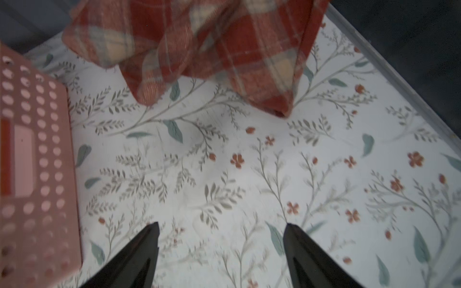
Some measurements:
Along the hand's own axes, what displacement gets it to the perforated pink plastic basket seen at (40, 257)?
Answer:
189mm to the left; 84mm down; 34mm forward
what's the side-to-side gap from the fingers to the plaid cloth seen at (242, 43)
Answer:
18mm to the right
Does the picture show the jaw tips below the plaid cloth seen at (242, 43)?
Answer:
yep
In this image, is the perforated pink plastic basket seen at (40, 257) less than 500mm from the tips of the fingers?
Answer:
yep
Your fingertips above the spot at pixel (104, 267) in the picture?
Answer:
yep
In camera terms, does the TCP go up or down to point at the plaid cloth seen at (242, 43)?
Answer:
up
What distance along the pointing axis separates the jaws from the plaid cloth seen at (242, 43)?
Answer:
160mm
